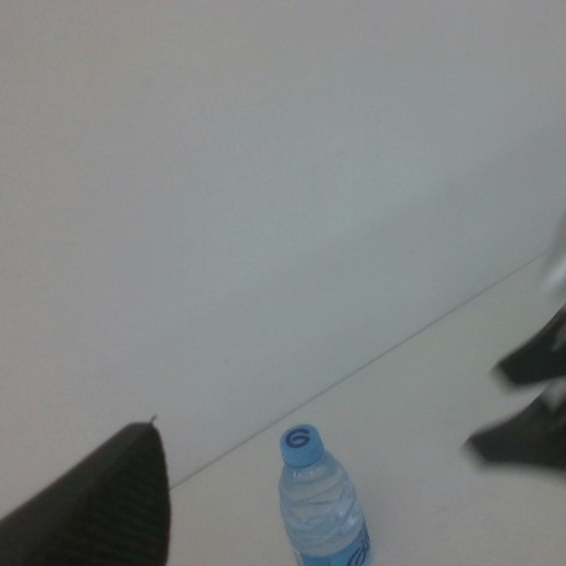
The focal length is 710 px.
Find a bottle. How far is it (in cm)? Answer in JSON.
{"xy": [319, 505], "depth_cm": 55.0}
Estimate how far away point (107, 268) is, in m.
0.576
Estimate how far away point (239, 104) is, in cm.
58.0
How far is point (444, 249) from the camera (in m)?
0.811
